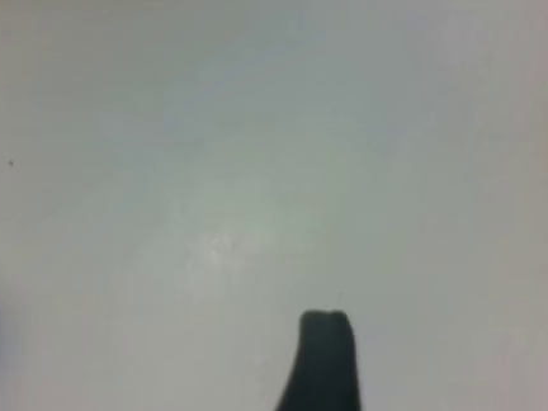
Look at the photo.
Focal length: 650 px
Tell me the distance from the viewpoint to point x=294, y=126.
Its depth is about 17.6 cm.

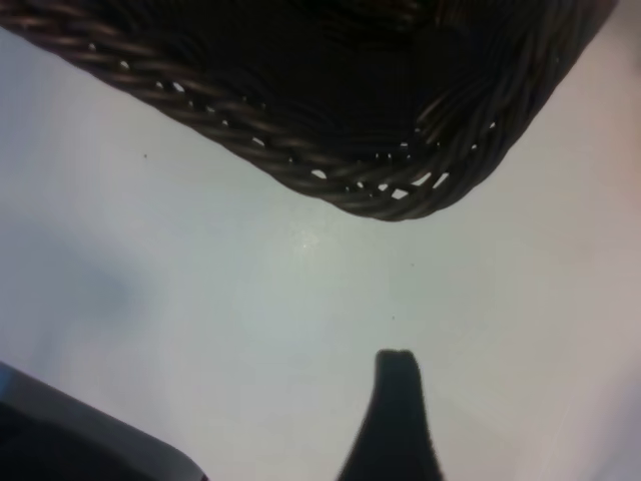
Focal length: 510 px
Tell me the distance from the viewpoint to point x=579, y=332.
Its depth is about 17.6 cm.

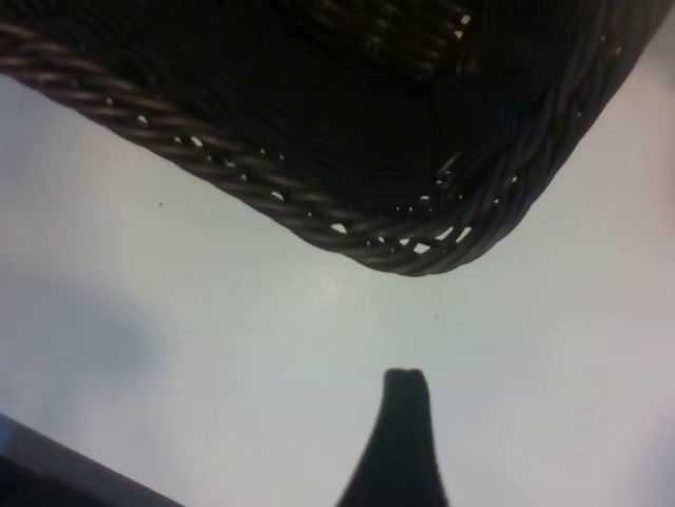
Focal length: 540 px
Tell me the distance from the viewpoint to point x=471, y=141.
Its depth is about 12.2 cm.

